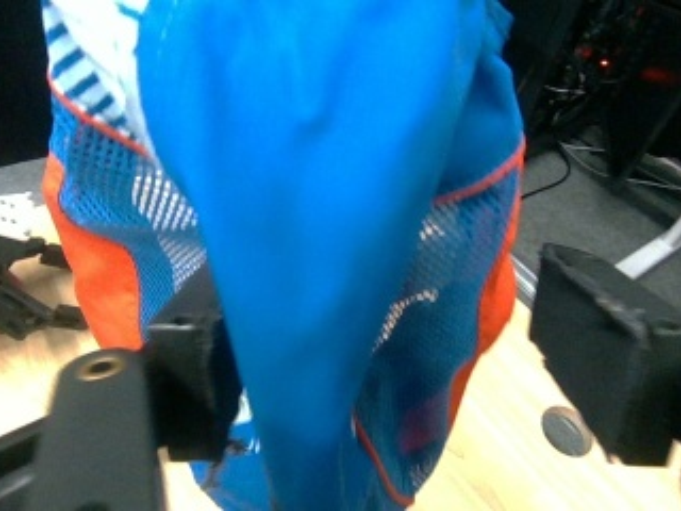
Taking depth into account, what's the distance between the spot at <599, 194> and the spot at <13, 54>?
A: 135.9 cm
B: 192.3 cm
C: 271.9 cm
B
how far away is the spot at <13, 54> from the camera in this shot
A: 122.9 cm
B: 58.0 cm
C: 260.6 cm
A
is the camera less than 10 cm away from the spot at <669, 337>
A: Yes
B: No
A
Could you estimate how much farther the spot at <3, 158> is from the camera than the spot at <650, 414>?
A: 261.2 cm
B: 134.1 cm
B
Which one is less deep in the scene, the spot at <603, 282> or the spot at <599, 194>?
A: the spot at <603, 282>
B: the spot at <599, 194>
A
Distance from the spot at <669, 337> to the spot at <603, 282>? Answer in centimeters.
1.7 cm
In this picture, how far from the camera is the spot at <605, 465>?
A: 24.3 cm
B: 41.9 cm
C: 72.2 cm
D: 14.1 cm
B
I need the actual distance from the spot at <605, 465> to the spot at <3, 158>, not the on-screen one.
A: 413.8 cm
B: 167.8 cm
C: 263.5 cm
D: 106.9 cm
B
